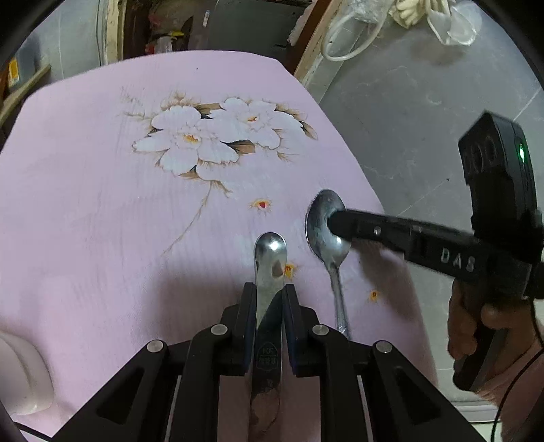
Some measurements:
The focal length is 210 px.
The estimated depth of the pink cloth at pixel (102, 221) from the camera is 11cm.
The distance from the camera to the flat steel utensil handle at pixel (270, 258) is 13cm.
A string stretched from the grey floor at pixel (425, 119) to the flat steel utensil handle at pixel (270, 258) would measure 64cm.
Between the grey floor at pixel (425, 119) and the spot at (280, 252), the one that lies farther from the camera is the grey floor at pixel (425, 119).
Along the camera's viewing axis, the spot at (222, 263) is 12cm out.
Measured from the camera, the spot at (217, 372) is 6cm away.
